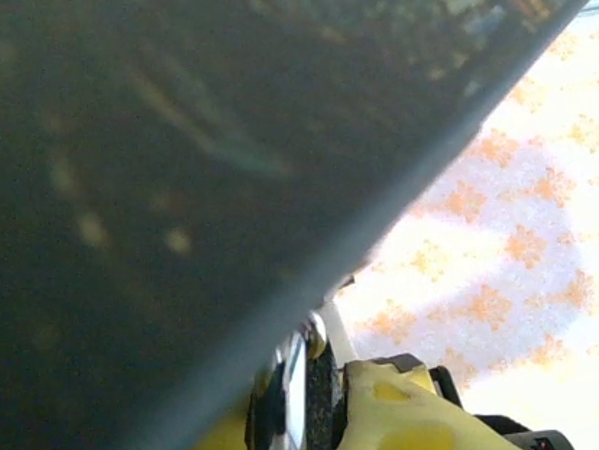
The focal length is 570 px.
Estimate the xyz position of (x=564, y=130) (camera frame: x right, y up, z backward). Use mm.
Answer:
(364, 129, -774)

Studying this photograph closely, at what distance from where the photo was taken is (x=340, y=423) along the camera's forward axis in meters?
0.077

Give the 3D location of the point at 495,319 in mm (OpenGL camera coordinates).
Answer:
(248, -118, -726)

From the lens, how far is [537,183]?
76.3cm

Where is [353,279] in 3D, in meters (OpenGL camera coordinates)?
(0.072, -0.072, -0.760)

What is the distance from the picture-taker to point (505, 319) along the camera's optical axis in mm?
725

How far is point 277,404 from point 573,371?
2.419 ft

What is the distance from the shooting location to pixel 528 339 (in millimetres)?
716

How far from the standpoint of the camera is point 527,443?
0.787 ft

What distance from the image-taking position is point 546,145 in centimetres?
77.4

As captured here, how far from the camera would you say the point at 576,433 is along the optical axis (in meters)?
0.682

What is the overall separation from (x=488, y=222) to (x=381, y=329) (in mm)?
202

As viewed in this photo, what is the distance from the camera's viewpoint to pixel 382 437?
7.3 centimetres

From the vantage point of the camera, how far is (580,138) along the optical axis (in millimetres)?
769

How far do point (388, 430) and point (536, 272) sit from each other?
723mm
